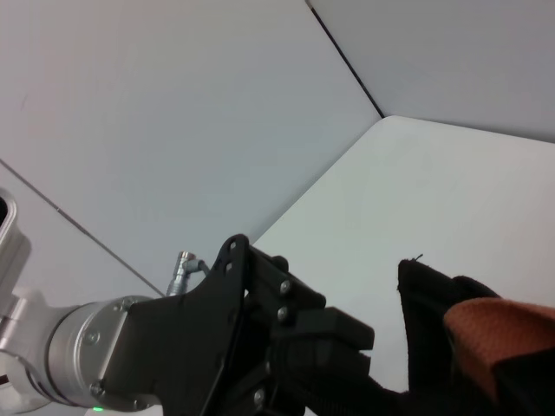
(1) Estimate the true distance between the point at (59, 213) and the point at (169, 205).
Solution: Around 13.1 centimeters
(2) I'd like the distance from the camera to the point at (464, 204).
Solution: Around 52.9 centimeters
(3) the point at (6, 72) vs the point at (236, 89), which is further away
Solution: The point at (236, 89)
